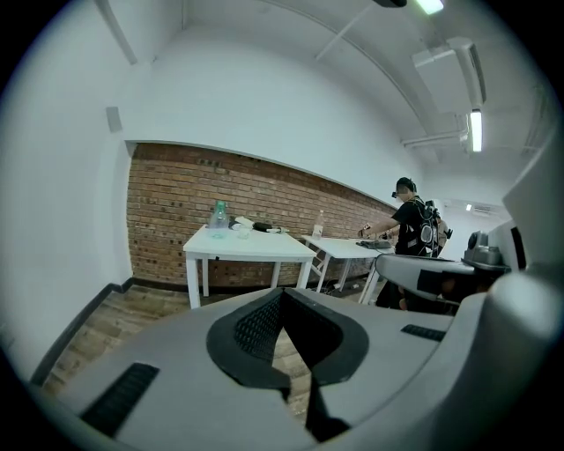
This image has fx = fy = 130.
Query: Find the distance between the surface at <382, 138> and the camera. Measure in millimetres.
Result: It's about 1627 mm away.
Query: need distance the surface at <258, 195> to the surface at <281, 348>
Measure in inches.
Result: ~54.0 in
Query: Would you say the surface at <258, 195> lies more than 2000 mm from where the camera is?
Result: no
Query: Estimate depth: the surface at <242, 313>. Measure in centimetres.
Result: 6.2 cm.
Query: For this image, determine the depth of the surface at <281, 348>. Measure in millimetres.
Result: Its depth is about 850 mm.
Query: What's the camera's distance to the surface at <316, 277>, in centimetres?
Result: Roughly 172.2 cm.
